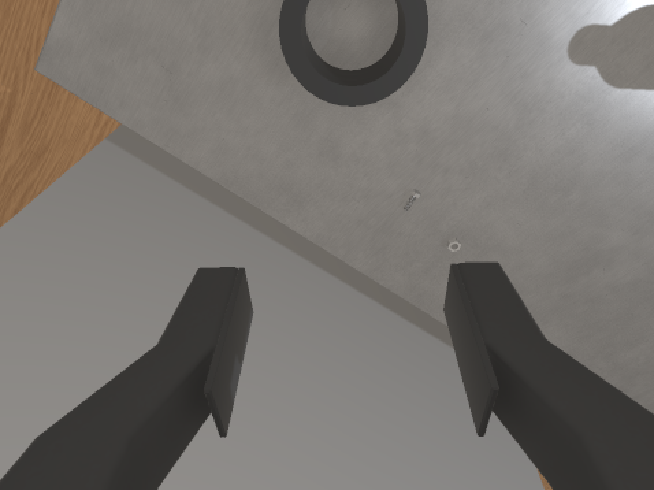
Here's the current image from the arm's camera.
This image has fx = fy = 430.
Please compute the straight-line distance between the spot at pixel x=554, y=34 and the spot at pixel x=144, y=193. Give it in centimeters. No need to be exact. 72 centimeters.
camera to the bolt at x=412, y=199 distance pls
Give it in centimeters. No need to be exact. 43 centimeters.
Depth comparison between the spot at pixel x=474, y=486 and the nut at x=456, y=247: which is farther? The spot at pixel x=474, y=486.
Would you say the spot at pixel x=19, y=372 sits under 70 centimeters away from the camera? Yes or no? Yes.
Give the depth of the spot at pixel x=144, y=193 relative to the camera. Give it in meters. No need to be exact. 0.82 meters.
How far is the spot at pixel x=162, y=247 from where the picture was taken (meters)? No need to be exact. 0.76 meters.
